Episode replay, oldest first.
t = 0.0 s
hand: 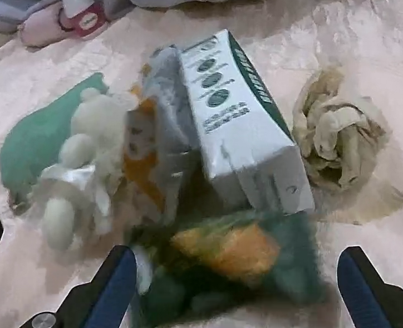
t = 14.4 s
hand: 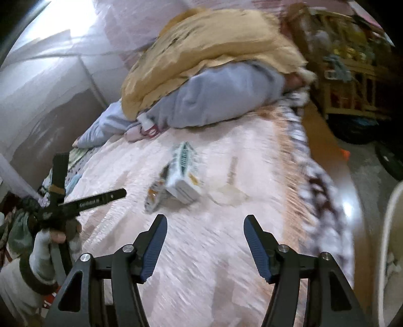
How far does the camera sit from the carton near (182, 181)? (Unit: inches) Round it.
9 inches.
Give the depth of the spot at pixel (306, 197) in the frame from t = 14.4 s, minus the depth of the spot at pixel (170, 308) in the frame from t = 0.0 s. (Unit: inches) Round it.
1 inch.
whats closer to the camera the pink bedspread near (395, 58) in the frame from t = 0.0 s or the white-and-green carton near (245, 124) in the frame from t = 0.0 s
The white-and-green carton.
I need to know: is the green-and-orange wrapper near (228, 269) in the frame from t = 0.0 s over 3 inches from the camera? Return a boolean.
True
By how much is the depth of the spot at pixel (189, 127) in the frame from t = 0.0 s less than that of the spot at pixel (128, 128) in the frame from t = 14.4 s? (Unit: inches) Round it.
19 inches.
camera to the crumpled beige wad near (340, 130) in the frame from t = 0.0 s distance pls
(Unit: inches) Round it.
5 inches.
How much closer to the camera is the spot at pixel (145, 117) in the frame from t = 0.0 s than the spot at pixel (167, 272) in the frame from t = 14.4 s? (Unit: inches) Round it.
1 inch.
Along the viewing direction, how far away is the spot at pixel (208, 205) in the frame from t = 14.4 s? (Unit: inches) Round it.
9 inches.
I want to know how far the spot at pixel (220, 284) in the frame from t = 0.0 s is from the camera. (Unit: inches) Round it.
5 inches.
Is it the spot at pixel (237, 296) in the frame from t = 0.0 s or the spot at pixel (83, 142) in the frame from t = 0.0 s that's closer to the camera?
The spot at pixel (237, 296) in the frame from t = 0.0 s.
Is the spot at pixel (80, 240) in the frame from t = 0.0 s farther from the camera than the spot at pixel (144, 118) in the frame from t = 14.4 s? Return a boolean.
False
